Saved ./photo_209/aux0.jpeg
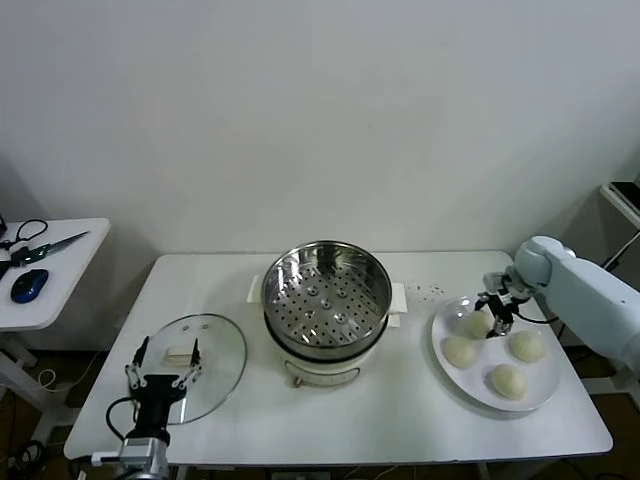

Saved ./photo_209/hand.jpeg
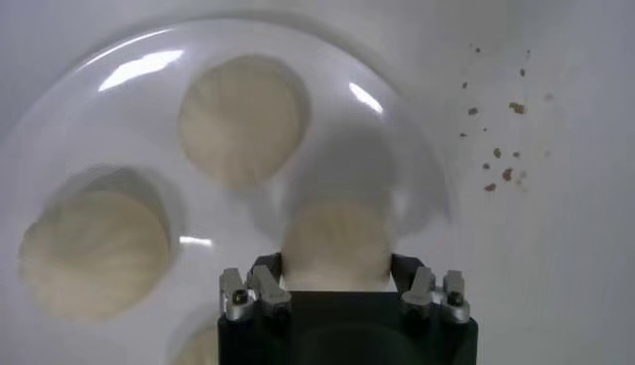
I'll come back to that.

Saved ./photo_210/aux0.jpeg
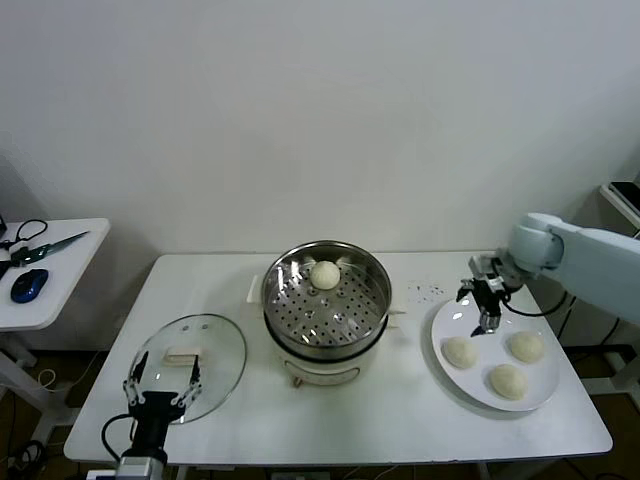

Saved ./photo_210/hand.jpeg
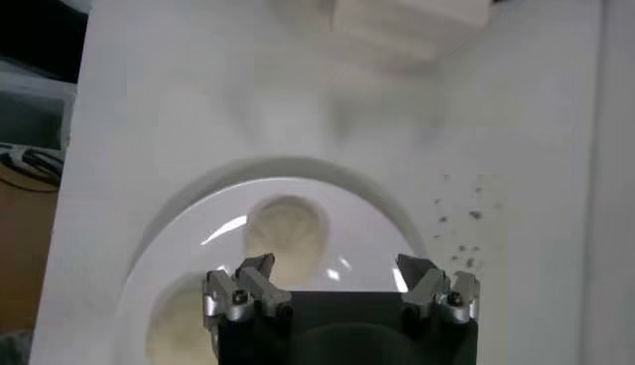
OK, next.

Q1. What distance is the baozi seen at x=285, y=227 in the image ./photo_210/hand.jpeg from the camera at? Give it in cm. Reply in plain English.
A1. About 33.6 centimetres.

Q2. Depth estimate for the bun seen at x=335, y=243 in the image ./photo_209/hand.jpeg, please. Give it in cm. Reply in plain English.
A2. Looks like 21.0 centimetres.

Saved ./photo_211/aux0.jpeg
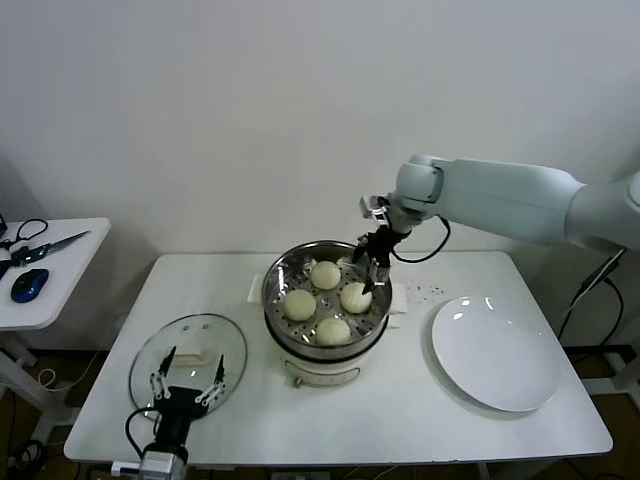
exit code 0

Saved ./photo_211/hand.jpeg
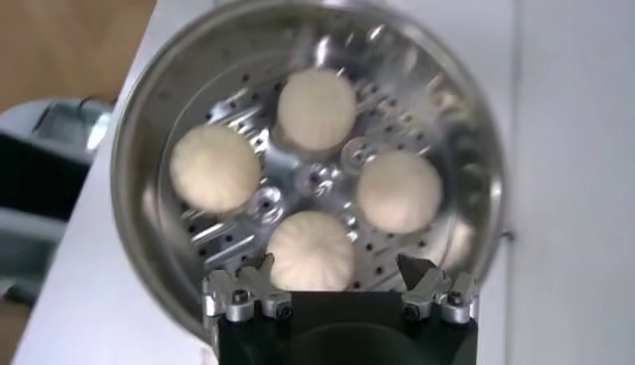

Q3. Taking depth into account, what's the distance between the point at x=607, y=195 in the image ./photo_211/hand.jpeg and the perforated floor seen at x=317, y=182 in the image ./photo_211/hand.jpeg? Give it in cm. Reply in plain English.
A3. They're about 49.2 centimetres apart.

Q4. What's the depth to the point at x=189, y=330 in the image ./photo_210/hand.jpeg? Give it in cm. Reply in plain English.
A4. It's about 32.5 centimetres away.

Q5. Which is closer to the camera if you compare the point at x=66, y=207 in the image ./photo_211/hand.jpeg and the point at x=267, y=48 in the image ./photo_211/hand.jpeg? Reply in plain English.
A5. The nearer one is the point at x=267, y=48 in the image ./photo_211/hand.jpeg.

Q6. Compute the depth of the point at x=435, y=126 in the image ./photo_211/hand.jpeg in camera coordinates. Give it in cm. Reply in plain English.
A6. 31.4 centimetres.

